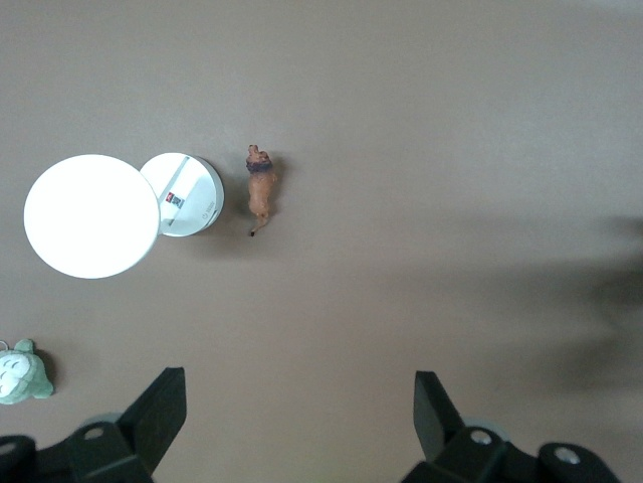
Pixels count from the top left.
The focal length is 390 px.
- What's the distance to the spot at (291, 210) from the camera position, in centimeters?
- 57.8 centimetres
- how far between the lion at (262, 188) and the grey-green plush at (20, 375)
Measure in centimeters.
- 46.9 centimetres
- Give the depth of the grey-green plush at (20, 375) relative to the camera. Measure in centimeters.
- 58.3 centimetres
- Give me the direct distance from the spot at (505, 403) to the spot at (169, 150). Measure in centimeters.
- 65.1 centimetres
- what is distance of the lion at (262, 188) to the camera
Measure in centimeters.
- 52.0 centimetres
